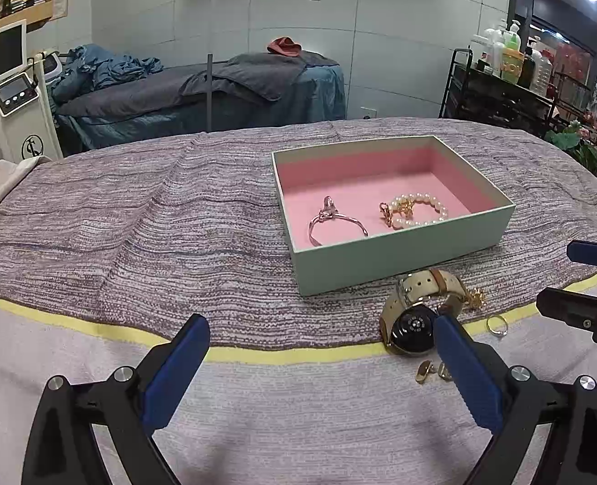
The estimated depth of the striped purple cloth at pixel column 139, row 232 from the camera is twenty-four centimetres.
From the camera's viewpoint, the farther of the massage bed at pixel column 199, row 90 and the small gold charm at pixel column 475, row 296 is the massage bed.
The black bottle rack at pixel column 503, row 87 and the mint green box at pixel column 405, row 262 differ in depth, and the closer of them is the mint green box.
